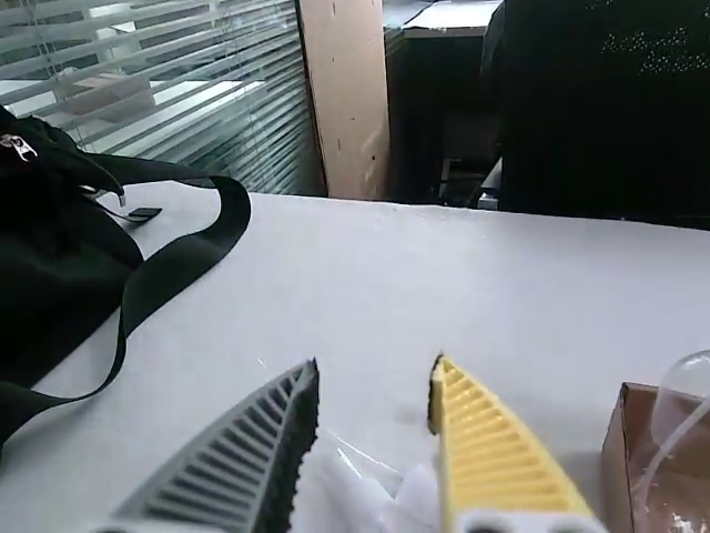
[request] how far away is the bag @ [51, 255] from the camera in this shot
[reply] 36.8 cm.
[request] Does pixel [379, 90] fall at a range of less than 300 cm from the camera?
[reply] Yep.
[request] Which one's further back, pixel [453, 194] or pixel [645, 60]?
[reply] Pixel [453, 194].
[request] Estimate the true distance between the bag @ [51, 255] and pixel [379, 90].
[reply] 111.0 cm.
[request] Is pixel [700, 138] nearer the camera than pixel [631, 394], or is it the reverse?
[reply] Pixel [631, 394].
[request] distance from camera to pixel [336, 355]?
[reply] 33.5 cm.
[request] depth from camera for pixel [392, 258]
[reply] 42.6 cm.
